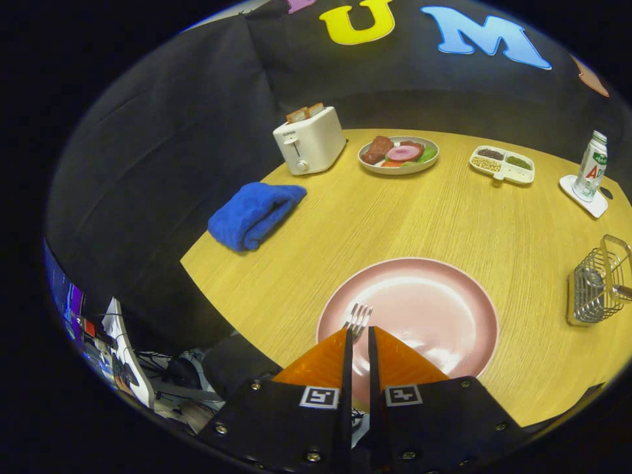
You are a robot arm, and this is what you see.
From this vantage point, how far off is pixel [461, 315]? 7.3 inches.
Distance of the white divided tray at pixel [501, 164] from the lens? 13.2 inches.
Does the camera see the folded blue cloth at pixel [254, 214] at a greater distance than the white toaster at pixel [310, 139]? Nope.
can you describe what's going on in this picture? a gripper with orange fingertips is reaching over a light wooden table set with a plate, food and other kitchen things, in front of a black curtain with colorful letters.
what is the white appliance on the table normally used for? it's used for toasting slices of bread.
